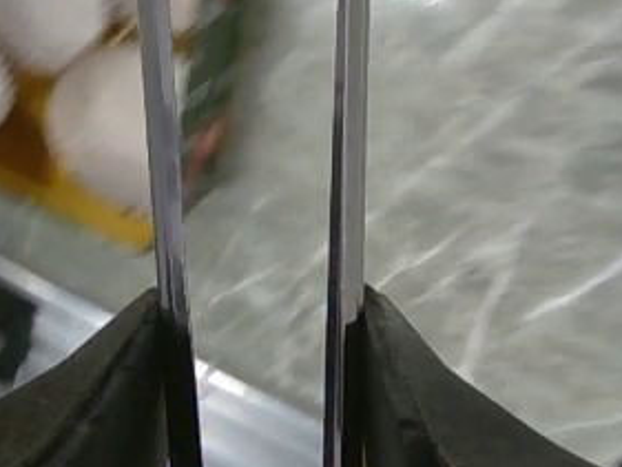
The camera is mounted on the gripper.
<question>Using depth, how far is the spot at (x=565, y=191) from the spot at (x=388, y=127)? Give it in cm. Return JSON.</question>
<answer>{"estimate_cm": 7}</answer>
<question>What is the distance between the spot at (x=63, y=206) and the spot at (x=38, y=355), measured point to point? Give it in cm. Return JSON.</question>
<answer>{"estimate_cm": 15}</answer>
<question>How far apart are the spot at (x=109, y=162) and the spot at (x=229, y=341) in real space, point to point? Give it in cm. Return JSON.</question>
<answer>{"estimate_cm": 11}</answer>
<question>Which one is less deep in the scene, the spot at (x=38, y=355) or the spot at (x=63, y=206)? Return JSON.</question>
<answer>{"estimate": "spot at (x=63, y=206)"}</answer>
<question>Quick sanity check: the spot at (x=545, y=67) more than 60 centimeters out from the camera? Return JSON.</question>
<answer>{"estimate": false}</answer>
<question>Tell me the distance from the camera to the spot at (x=388, y=127). Give it in cm. Return JSON.</question>
<answer>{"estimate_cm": 36}</answer>
